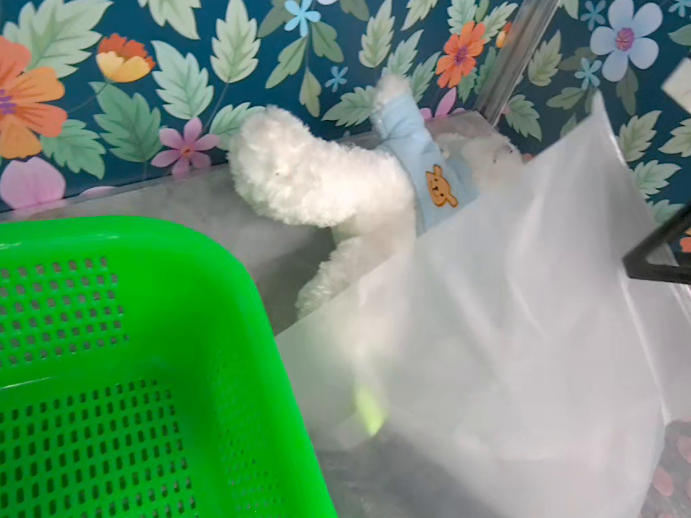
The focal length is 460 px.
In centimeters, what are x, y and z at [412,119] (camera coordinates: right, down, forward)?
(6.3, -11.8, 42.1)

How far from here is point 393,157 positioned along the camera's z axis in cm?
40.0

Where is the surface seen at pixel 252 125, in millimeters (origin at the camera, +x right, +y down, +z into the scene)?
(-60, -83, 326)

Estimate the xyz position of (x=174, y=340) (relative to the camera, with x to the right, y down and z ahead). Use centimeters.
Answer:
(-11.1, 5.2, 32.3)

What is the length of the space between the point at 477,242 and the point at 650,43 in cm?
45.6

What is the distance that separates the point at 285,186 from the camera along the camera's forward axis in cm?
33.2

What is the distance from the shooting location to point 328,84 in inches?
20.57

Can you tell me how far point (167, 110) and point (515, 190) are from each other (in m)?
0.315

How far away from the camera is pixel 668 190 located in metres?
0.550

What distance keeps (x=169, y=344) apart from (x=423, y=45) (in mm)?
437

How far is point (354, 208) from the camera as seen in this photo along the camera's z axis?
0.378 meters

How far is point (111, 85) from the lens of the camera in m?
0.398

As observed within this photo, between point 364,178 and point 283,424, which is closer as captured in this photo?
point 283,424

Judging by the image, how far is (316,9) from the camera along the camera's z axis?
1.491 ft

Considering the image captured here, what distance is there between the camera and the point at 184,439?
308 mm

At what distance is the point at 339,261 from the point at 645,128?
0.473 meters

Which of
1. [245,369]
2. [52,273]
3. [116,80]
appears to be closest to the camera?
[245,369]

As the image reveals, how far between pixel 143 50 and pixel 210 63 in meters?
0.054

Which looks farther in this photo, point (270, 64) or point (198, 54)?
point (270, 64)

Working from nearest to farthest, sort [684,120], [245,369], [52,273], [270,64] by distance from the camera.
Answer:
[245,369], [52,273], [270,64], [684,120]

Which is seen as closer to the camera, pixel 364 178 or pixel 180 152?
pixel 364 178

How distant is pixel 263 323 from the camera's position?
260 mm

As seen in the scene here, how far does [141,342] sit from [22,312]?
6.5cm
